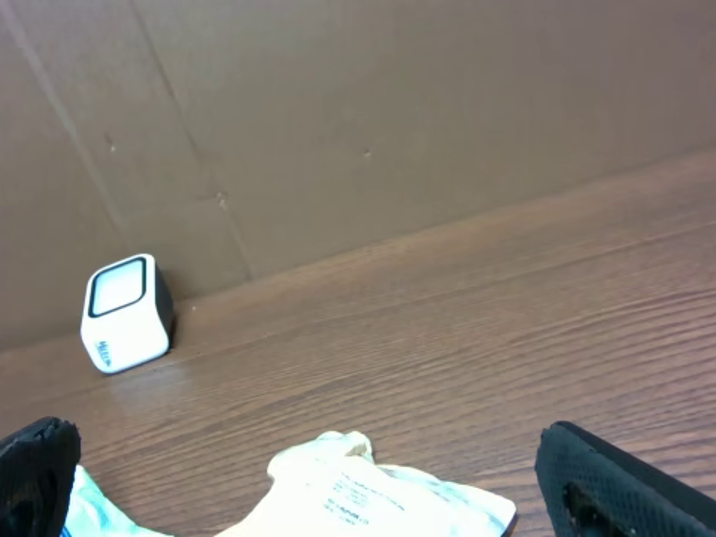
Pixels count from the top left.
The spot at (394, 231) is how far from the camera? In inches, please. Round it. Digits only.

25

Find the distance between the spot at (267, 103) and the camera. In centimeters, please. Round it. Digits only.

55

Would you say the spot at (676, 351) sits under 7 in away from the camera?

No.

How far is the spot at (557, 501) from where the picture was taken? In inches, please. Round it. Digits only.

4

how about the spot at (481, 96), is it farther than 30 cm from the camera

Yes.

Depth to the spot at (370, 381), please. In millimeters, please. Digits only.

398

